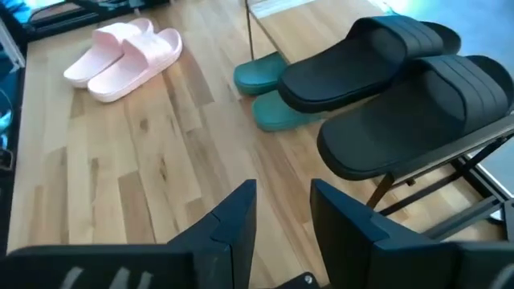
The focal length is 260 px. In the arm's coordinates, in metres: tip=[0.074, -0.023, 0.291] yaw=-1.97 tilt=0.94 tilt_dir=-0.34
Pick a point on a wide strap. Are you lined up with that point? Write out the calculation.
Wide strap: at (480, 92)
Going straight down, the gripper lands at: (286, 277)
Error right in the picture ≈ 0.204 m
Error up in the picture ≈ 0.146 m
Picture right, in the arm's axes = (cos(yaw), sin(yaw)) = (cos(-1.97), sin(-1.97)) = (-0.389, -0.921)
Picture up, in the arm's axes = (-sin(yaw), cos(yaw)) = (0.921, -0.389)
Move = error right × picture right + error up × picture up = 0.204 × (-0.389, -0.921) + 0.146 × (0.921, -0.389) = (0.055, -0.245) m
Goal = tip + move = (0.074, -0.023) + (0.055, -0.245) = (0.129, -0.268) m
Distance to move = √(0.055² + (-0.245)²) = 0.251 m
Lined up (within 0.02 m)? 0.251 ≥ 0.02, so no
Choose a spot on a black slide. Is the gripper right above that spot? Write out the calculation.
Black slide: at (345, 75)
Going straight down, the gripper lands at: (286, 277)
Error right in the picture ≈ 0.084 m
Error up in the picture ≈ 0.211 m
Picture right, in the arm's axes = (cos(yaw), sin(yaw)) = (cos(-1.97), sin(-1.97)) = (-0.389, -0.921)
Picture up, in the arm's axes = (-sin(yaw), cos(yaw)) = (0.921, -0.389)
Move = error right × picture right + error up × picture up = 0.084 × (-0.389, -0.921) + 0.211 × (0.921, -0.389) = (0.162, -0.159) m
Goal = tip + move = (0.074, -0.023) + (0.162, -0.159) = (0.236, -0.182) m
Distance to move = √(0.162² + (-0.159)²) = 0.227 m
Lined up (within 0.02 m)? 0.227 ≥ 0.02, so no
